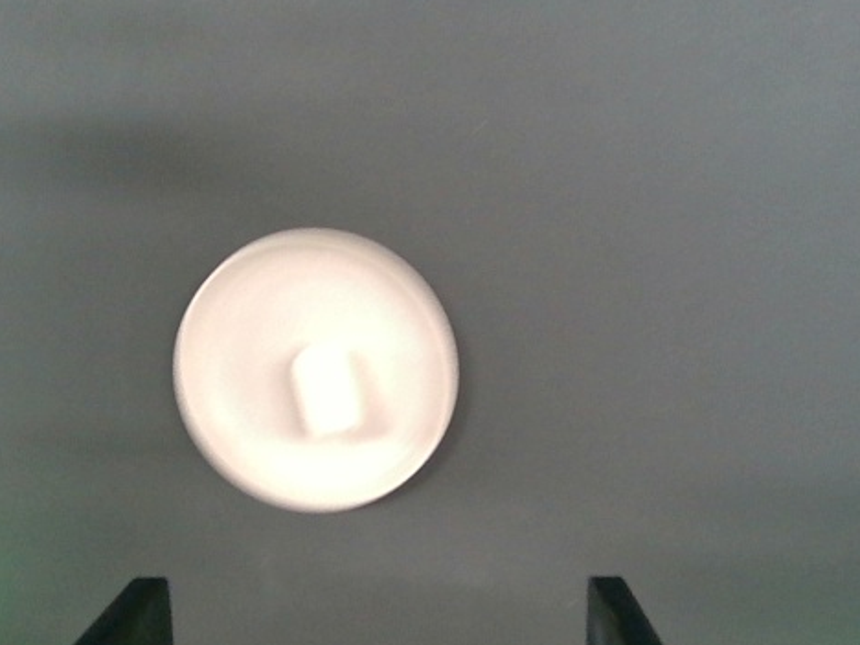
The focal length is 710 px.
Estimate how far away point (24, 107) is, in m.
0.500
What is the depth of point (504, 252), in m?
0.491
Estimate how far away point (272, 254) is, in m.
0.489
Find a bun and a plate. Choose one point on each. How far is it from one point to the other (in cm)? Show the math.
Bun: pixel (322, 388), depth ≈ 47.8 cm
Plate: pixel (243, 403), depth ≈ 51.9 cm
Gap across the image ≈ 6.4 cm
Depth gap = 51.9 − 47.8 = 4.1 cm
Total distance = √(gap across the image² + depth gap²) = √(6.4² + 4.1²) = 7.6 cm
